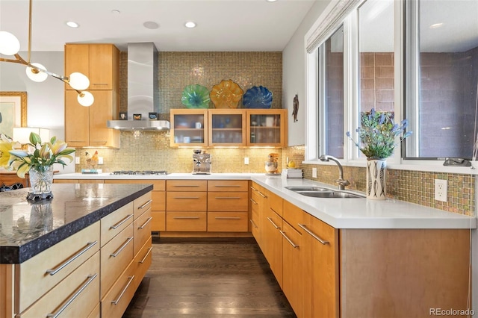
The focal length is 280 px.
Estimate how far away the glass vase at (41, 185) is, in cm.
155.6
